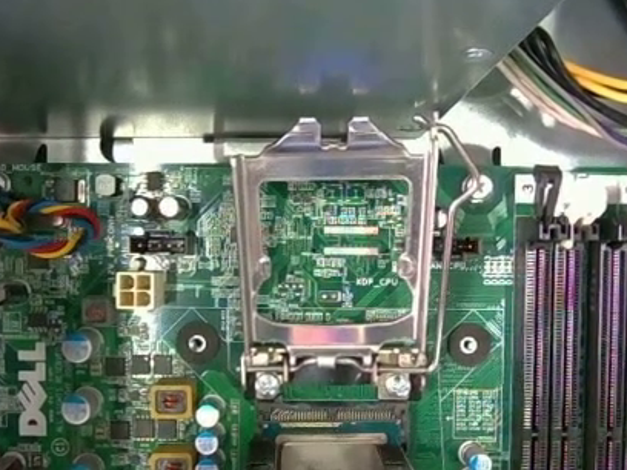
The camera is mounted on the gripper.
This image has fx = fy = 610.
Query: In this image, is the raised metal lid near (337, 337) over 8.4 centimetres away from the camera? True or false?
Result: true
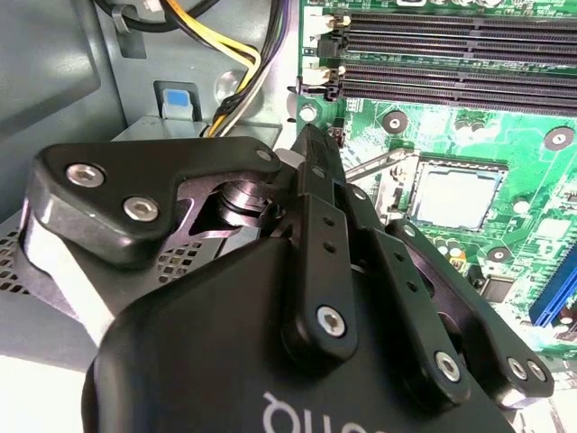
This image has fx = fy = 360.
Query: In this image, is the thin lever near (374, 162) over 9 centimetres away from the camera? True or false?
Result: true
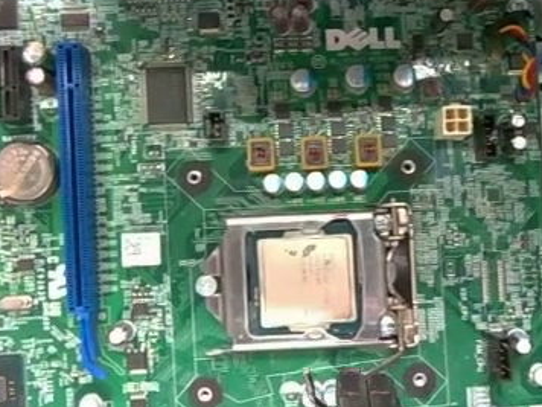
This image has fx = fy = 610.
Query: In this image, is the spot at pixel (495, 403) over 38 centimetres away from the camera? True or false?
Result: false
